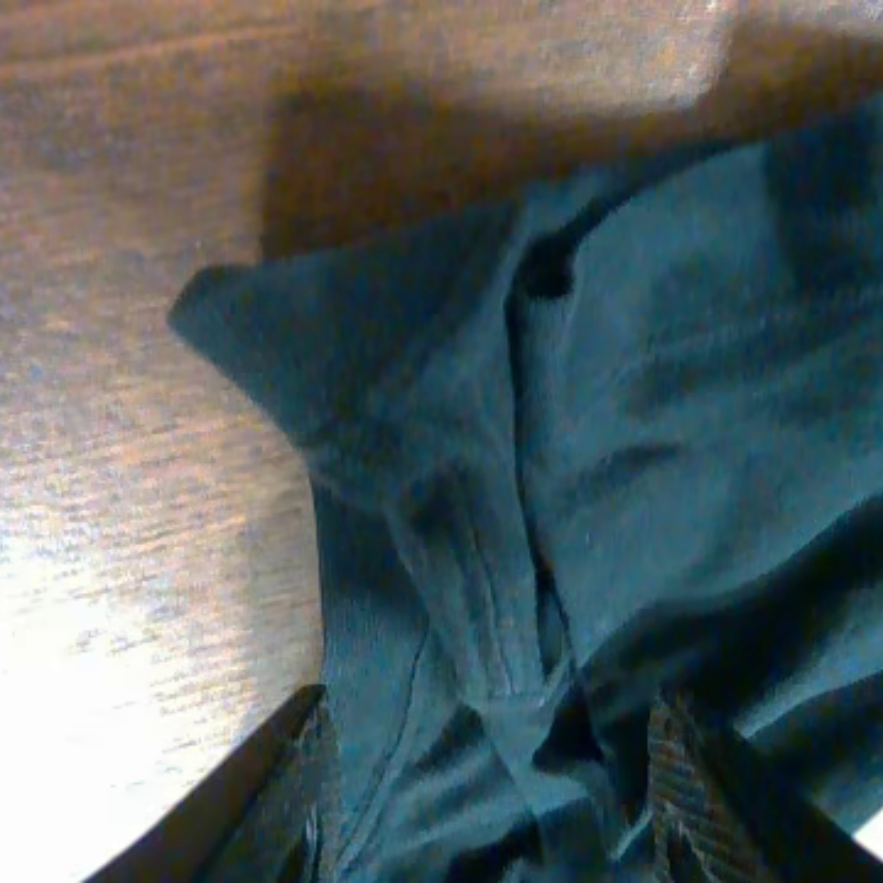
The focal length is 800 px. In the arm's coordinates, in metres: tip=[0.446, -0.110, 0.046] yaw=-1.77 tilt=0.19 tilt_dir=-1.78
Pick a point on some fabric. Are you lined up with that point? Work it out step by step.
Fabric: at (778, 420)
Spot straight below the gripper: (447, 536)
Error right in the picture ≈ 0.059 m
Error up in the picture ≈ 0.014 m
Picture right, in the arm's axes = (cos(yaw), sin(yaw)) = (cos(-1.77), sin(-1.77)) = (-0.198, -0.980)
Picture up, in the arm's axes = (-sin(yaw), cos(yaw)) = (0.980, -0.198)
Move = error right * picture right + error up * picture up = 0.059 * (-0.198, -0.980) + 0.014 * (0.980, -0.198) = (0.002, -0.061) m
Target = tip + move = (0.446, -0.110) + (0.002, -0.061) = (0.448, -0.171) m
Distance to move = sqrt(0.002^2 + (-0.061)^2) = 0.061 m
Lined up (within 0.02 m)? 0.061 >= 0.02, so no
